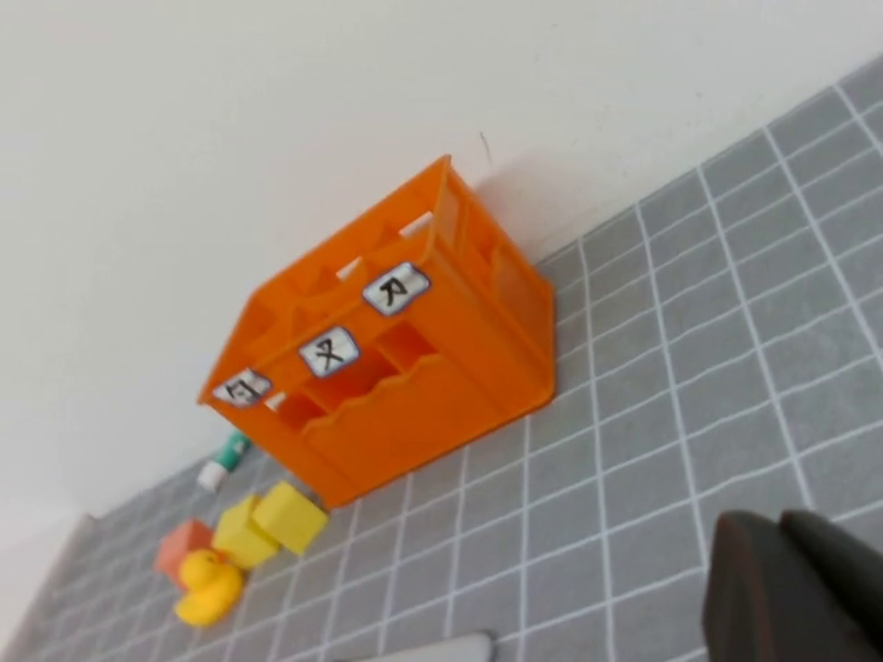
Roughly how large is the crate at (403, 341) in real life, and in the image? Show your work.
True span ≈ 22.1 cm
Edges: (260, 445), (523, 258)
Span in pixels = √((523 - 260)² + (445 - 258)²) = 323 px
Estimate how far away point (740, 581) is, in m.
0.10
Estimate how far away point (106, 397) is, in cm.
83.2
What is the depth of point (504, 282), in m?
0.54
